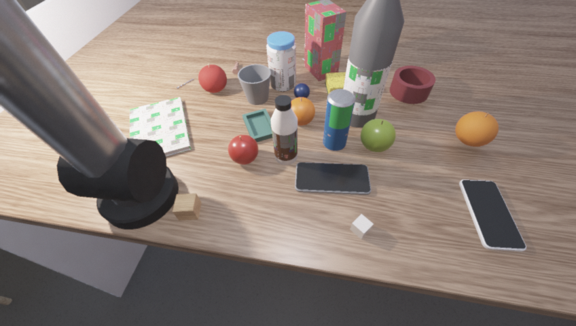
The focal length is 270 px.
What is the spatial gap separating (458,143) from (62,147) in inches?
28.62

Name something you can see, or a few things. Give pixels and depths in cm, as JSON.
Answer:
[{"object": "ball", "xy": [301, 90], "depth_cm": 68.0}, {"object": "phone", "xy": [492, 216], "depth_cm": 48.2}, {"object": "tray", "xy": [258, 125], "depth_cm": 65.4}, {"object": "cube", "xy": [187, 206], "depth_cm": 48.0}]

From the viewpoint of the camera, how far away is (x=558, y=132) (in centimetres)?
61.4

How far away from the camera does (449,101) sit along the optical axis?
0.691 m

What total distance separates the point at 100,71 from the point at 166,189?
583mm

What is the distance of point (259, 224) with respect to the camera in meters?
0.495

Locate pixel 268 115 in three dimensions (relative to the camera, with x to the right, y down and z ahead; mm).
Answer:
(-48, -119, 659)

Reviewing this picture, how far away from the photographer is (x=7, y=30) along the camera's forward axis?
253mm

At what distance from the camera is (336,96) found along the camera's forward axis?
50.7 cm

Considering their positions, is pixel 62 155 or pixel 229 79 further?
pixel 229 79

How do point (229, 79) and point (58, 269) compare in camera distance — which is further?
point (58, 269)

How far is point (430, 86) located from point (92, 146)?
0.703 meters

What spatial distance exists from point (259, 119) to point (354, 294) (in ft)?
3.295

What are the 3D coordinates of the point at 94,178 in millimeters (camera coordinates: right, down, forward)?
(-298, 25, 411)

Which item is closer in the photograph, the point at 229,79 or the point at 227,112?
the point at 227,112

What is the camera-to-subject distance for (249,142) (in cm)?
54.8

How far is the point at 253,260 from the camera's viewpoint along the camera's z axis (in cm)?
46.2

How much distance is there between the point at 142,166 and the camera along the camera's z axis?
17.19 inches
